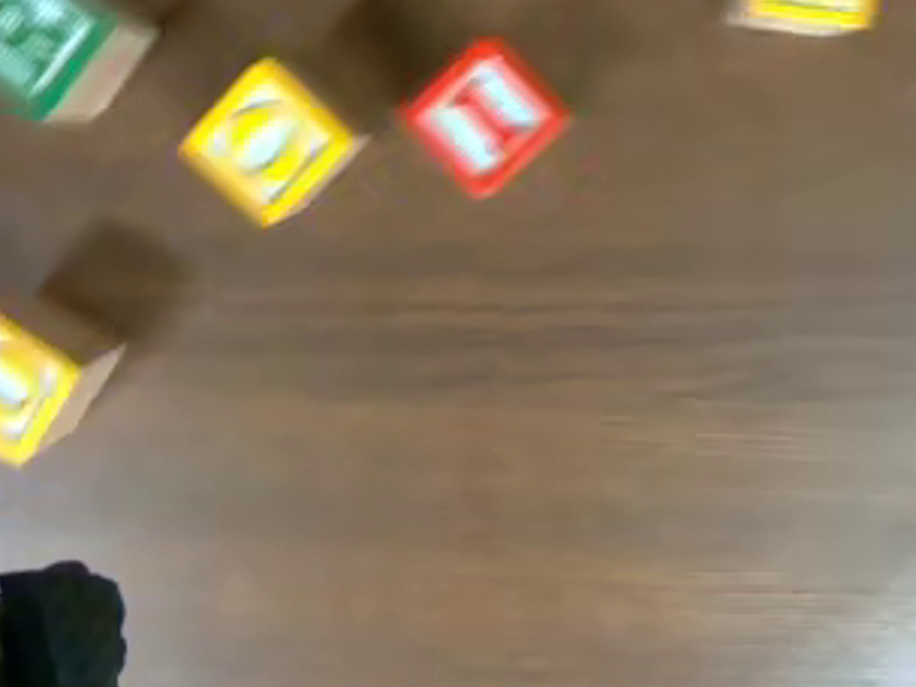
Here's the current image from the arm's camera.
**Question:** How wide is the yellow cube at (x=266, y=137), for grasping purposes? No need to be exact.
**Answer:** Approximately 32 millimetres.

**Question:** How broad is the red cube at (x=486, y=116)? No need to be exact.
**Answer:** Maybe 32 millimetres.

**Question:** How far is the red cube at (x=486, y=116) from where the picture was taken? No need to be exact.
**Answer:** Roughly 245 millimetres.

